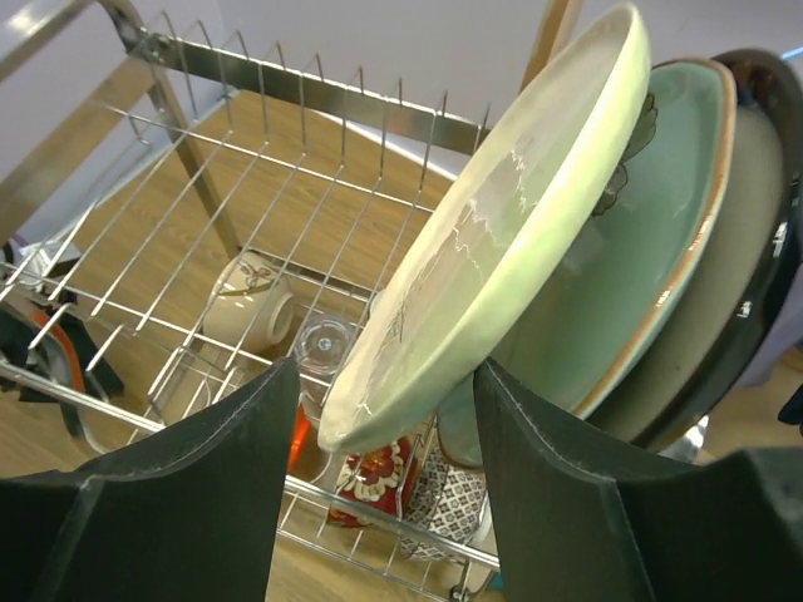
Would a sideways shift to the camera's left take the gripper away from or toward the beige cup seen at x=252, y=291?
[A] toward
[B] away from

[A] toward

Suppose the beige cup gets flicked horizontally so it crosses the whole picture before leaving. Does it go left or right?
[A] left
[B] right

[B] right

